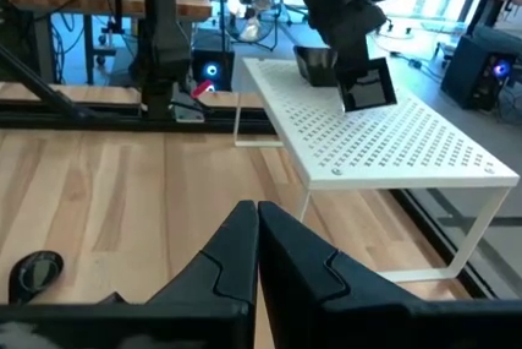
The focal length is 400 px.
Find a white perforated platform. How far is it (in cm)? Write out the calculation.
Pixel: (391, 146)
Edge pixels: (270, 118), (516, 174)
Size in the image = sqrt((516 - 270)^2 + (174 - 118)^2) = 252 px
True size ≈ 26.1 cm
Distance from the camera = focal length * true size / size in the image = 400 * 26.1 / 252 = 41.4 cm
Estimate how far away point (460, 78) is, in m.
3.31
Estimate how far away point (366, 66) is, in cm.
47.0
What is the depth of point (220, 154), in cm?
66.4
